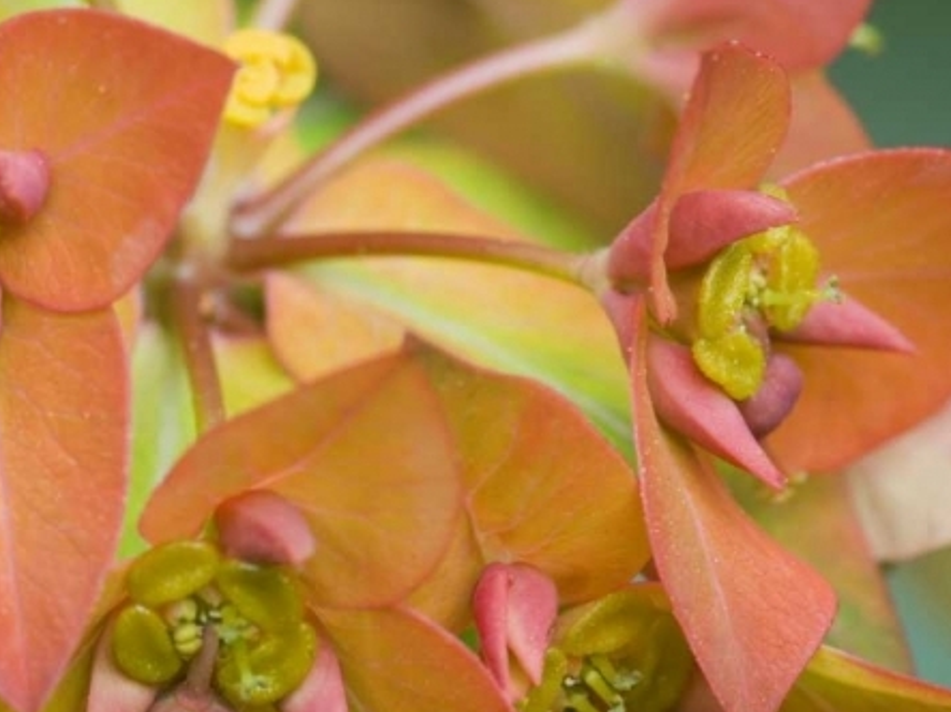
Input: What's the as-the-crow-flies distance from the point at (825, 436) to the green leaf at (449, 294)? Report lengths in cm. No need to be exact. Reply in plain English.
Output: Straight-line distance, the point at (825, 436) to the green leaf at (449, 294): 2 cm.
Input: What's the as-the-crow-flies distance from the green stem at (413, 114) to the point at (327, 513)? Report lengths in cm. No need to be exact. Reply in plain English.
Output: Straight-line distance, the green stem at (413, 114) to the point at (327, 513): 4 cm.
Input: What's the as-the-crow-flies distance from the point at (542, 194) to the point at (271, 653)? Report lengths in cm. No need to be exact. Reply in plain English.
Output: Straight-line distance, the point at (542, 194) to the point at (271, 653): 7 cm.
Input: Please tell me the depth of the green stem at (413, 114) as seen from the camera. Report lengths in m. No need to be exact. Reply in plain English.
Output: The camera sees the green stem at (413, 114) at a depth of 0.14 m.
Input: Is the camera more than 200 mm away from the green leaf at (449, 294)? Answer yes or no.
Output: no
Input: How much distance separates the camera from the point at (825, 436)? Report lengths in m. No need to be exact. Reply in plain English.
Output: Along the camera's viewing axis, the point at (825, 436) is 0.12 m out.
